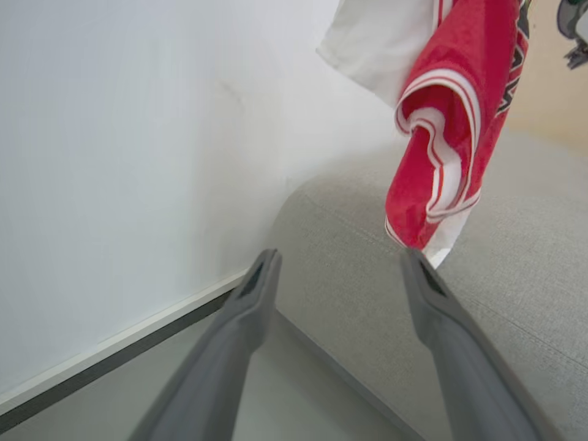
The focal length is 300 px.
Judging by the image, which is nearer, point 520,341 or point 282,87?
point 520,341

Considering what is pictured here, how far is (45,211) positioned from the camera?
0.382 m

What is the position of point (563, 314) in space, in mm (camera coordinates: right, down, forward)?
(292, 102, 280)

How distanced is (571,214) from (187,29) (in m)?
0.631

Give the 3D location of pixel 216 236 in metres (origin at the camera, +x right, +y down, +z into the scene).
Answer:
(-0.145, 0.031, 0.592)

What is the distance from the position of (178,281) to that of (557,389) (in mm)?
577

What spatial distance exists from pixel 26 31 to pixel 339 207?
384mm

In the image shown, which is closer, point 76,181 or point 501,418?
point 501,418

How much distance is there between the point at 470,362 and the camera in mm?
59

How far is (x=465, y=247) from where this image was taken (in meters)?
0.357

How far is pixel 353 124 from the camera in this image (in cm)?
73.2

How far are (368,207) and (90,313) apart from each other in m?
0.449

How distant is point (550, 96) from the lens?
39.17 inches

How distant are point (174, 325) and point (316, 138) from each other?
1.593 ft

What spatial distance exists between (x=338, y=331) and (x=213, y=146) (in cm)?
35.1

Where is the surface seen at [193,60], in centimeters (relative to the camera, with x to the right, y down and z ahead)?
(-13.2, -21.3, 42.1)

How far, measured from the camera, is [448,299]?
0.076 meters

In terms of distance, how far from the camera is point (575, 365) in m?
0.254

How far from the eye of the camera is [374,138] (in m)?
0.829

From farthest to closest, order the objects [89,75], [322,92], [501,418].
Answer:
[322,92]
[89,75]
[501,418]

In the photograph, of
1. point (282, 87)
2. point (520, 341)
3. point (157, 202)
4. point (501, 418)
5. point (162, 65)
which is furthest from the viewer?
point (282, 87)

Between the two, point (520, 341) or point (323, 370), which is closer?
point (520, 341)

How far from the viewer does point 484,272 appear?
12.94 inches
